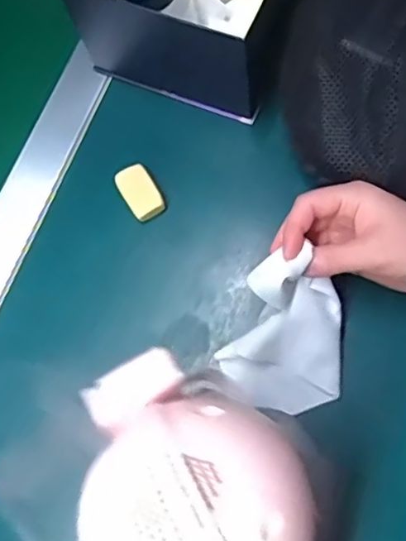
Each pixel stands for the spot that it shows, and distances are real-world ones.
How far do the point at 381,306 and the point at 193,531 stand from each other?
9.72 inches

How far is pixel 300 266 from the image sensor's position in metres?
0.35

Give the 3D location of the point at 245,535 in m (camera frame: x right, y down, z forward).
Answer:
(0.015, 0.082, 0.190)

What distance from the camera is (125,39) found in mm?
430

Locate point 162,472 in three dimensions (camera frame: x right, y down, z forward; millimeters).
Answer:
(-12, 64, 196)

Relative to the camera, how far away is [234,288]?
440mm

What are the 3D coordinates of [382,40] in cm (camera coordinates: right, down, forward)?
(13.0, -16.6, 38.8)

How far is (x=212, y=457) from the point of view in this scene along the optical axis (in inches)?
7.94

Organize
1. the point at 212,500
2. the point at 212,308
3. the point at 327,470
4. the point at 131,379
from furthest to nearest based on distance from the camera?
the point at 212,308
the point at 327,470
the point at 131,379
the point at 212,500

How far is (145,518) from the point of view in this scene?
0.19 m

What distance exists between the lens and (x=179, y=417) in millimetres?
213

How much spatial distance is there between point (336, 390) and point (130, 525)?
23.7cm

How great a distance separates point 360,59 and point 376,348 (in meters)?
0.21

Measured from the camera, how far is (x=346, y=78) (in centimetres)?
39.5

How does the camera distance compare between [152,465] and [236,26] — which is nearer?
[152,465]

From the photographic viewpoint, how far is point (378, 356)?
1.292 ft

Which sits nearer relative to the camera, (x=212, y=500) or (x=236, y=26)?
(x=212, y=500)

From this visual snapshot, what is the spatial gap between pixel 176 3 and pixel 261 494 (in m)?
0.36

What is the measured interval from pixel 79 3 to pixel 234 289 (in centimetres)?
23.3

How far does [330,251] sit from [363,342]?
79 millimetres

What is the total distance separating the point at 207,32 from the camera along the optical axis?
1.212 ft

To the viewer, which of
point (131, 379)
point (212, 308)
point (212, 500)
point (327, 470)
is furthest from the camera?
point (212, 308)
